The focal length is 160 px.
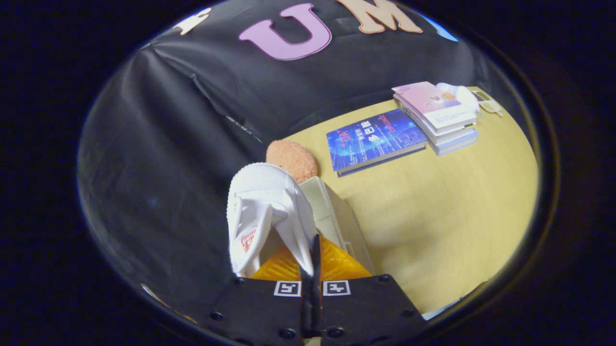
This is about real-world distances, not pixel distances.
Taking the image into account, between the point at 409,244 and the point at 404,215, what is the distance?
7.3 centimetres

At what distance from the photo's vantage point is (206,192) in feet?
1.678

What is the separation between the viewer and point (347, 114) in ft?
1.835

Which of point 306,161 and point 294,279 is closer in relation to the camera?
point 294,279

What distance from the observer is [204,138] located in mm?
539

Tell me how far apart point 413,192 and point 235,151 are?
0.704m

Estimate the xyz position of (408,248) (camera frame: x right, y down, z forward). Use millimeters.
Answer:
(197, 161, 246)

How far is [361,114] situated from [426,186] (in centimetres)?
38.6

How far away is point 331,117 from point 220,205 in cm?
67.7

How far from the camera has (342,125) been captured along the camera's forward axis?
0.536 meters

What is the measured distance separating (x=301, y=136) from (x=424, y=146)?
455 mm

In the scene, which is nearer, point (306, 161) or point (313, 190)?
point (313, 190)

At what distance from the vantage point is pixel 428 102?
0.287 meters

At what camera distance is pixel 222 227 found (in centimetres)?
52.8

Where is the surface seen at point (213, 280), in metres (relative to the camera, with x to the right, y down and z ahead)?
(-0.375, 0.448, 0.390)

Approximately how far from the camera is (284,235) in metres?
0.108

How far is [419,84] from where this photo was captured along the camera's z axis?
1.098ft

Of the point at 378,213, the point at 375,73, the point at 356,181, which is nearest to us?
the point at 378,213

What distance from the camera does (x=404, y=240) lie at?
0.858 ft

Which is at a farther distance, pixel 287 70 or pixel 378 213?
pixel 287 70

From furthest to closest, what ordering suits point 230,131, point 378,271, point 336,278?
point 230,131 → point 378,271 → point 336,278

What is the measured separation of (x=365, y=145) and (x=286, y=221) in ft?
1.156

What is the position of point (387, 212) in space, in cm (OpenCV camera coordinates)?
(16.6, 8.3, 31.3)
